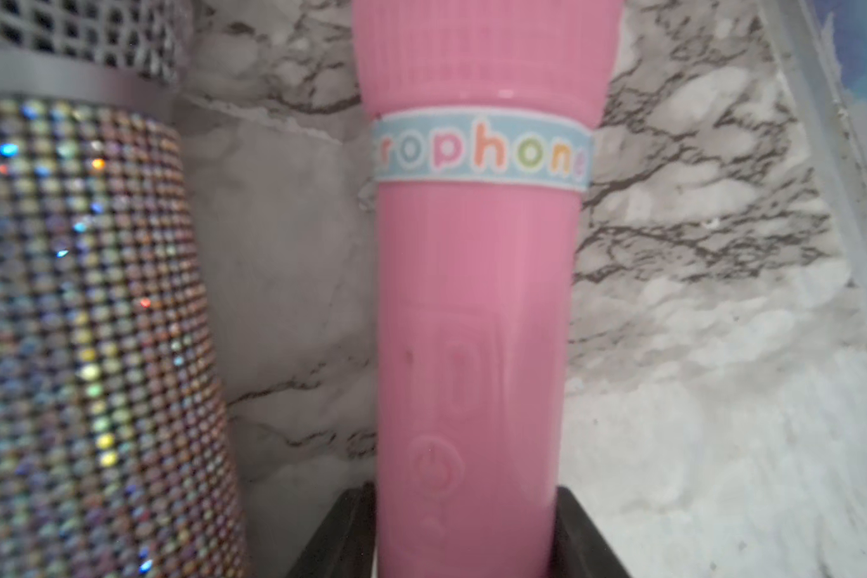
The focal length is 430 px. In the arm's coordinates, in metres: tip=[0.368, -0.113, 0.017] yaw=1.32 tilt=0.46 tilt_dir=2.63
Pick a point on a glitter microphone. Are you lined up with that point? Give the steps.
Glitter microphone: at (30, 326)
Going straight down, the gripper lands at: (442, 501)
Gap right in the picture ≈ -0.059 m
Gap up in the picture ≈ 0.045 m
Picture right, in the arm's axes = (cos(yaw), sin(yaw)) = (cos(1.32), sin(1.32)) = (0.248, 0.969)
Picture up, in the arm's axes = (-sin(yaw), cos(yaw)) = (-0.969, 0.248)
Move = gap right × picture right + gap up × picture up = -0.059 × (0.248, 0.969) + 0.045 × (-0.969, 0.248) = (-0.058, -0.046) m
New position = tip + move = (0.368, -0.113) + (-0.058, -0.046) = (0.310, -0.159) m
Length of the move = √((-0.058)² + (-0.046)²) = 0.074 m
Lined up (within 0.02 m)? 0.074 ≥ 0.02, so no
